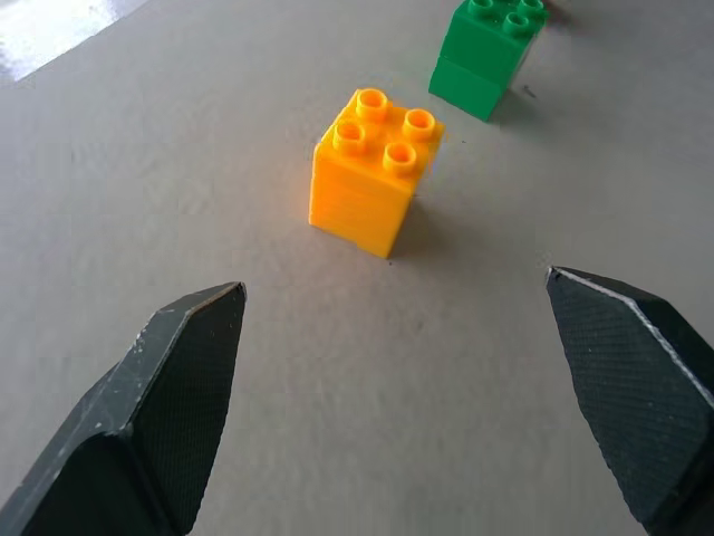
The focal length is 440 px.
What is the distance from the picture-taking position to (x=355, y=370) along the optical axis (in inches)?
5.04

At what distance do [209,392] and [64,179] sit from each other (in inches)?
4.42

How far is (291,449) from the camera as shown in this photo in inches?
4.53

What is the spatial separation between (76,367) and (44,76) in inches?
4.81

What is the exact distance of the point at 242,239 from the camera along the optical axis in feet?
0.47

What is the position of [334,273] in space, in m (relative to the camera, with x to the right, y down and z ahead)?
(-0.008, 0.001, 0.143)

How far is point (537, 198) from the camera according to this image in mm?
168

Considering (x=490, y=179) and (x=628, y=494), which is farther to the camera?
(x=490, y=179)

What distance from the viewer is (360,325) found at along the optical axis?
5.32 inches

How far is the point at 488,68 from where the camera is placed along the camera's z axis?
6.85 inches

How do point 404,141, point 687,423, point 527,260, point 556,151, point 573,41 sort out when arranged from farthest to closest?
point 573,41
point 556,151
point 527,260
point 404,141
point 687,423

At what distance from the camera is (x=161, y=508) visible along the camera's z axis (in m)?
0.06

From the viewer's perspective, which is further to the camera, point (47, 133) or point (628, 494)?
point (47, 133)

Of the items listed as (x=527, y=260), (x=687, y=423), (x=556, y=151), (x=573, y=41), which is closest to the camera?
(x=687, y=423)

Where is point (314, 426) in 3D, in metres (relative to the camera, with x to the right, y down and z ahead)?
(-0.012, 0.043, 0.119)

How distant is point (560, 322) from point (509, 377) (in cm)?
4.1

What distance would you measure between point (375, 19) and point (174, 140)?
0.12 metres

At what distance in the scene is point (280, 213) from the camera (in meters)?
0.15

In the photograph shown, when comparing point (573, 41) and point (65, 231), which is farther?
point (573, 41)

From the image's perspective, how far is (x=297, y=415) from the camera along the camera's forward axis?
12.0 centimetres

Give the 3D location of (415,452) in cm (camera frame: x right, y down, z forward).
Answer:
(1.6, 5.0, 11.9)

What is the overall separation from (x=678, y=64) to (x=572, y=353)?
21.5 cm

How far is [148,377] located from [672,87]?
10.19 inches
